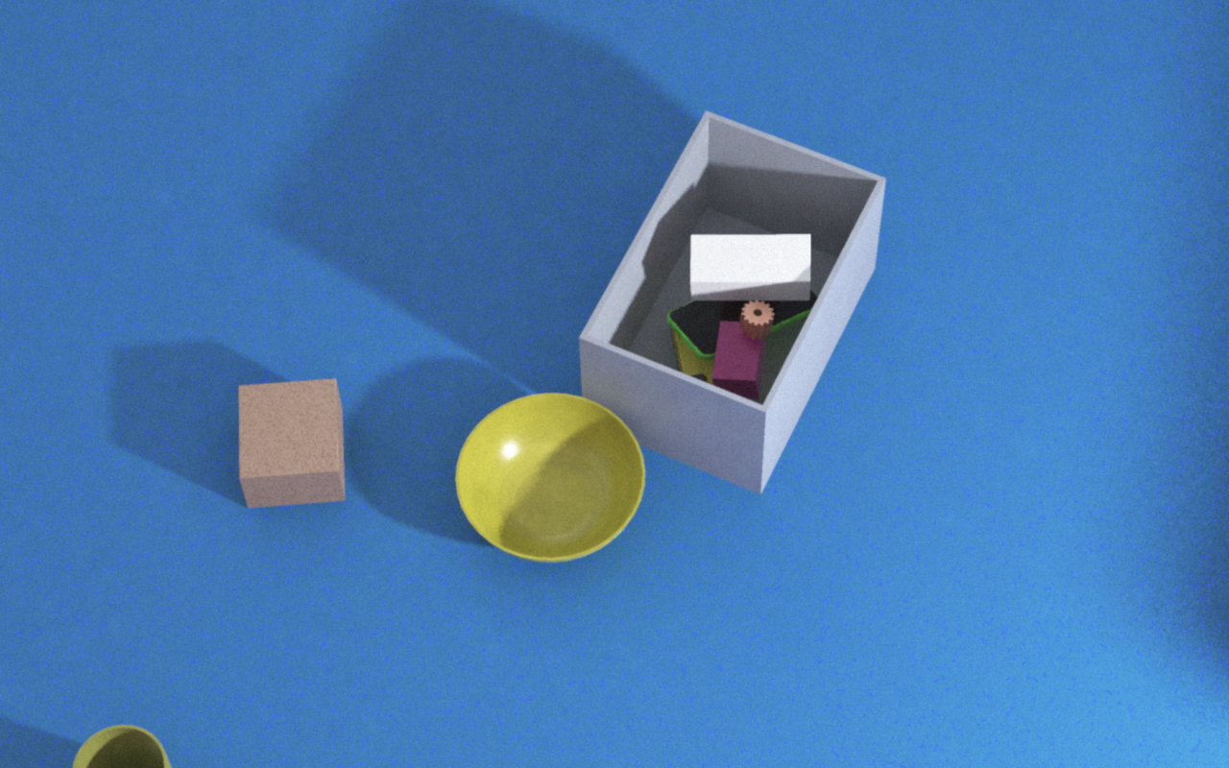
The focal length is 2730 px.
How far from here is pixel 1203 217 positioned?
9.621 ft

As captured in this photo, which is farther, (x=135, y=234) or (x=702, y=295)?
(x=135, y=234)

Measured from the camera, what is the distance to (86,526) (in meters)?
2.768

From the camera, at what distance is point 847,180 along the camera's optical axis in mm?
2784

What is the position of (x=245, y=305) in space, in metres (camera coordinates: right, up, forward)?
(-0.392, 0.083, 2.897)

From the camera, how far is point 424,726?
8.704ft

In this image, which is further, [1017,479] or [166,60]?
[166,60]

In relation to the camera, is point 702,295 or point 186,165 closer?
point 702,295

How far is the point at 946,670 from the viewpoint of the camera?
105.25 inches

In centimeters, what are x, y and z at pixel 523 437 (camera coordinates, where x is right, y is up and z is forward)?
(-9.3, -5.4, 278.5)

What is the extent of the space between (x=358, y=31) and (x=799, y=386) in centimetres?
70.3

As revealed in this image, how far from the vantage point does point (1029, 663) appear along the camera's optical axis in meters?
2.675

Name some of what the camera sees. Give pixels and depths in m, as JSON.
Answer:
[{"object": "box", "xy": [291, 443], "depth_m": 2.738}]

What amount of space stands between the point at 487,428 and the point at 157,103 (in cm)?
58.8

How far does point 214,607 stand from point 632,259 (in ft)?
1.779

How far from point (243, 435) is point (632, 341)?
0.419 metres

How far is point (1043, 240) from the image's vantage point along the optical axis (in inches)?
115.01

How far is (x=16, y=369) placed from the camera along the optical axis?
2.862 meters
